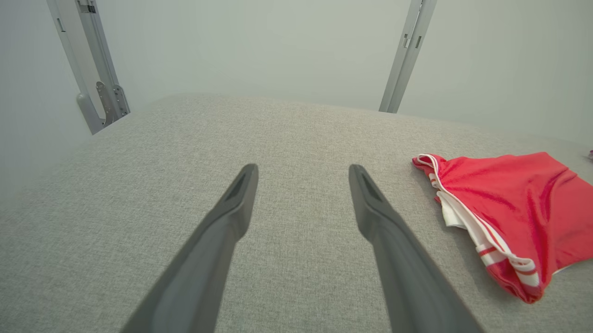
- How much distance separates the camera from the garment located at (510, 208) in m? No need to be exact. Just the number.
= 0.22
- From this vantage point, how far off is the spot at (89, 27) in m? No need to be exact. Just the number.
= 0.71
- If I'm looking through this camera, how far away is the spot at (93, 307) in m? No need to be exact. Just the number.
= 0.16
